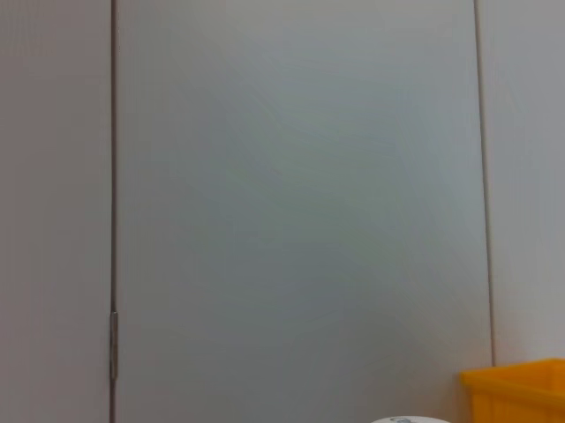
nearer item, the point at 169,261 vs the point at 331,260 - The point at 169,261.
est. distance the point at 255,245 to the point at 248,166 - 0.07 metres.
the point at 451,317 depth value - 0.54 metres.
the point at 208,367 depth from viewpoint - 0.42 metres.
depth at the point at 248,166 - 0.44 metres.
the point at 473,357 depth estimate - 0.56 metres.
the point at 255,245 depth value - 0.44 metres.
